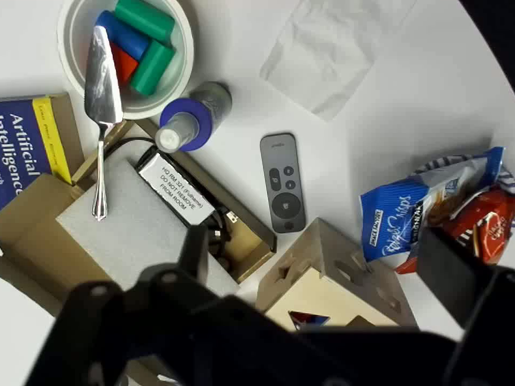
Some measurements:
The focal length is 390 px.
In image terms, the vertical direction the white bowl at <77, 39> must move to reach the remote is down.
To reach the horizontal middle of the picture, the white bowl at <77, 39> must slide right.
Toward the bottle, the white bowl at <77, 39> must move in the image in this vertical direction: down.
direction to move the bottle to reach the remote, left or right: right
